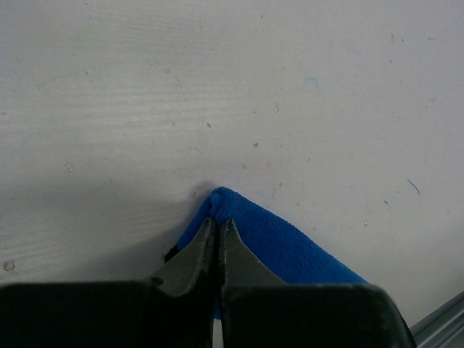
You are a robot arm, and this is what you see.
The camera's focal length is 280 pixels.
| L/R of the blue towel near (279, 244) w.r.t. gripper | Right. |
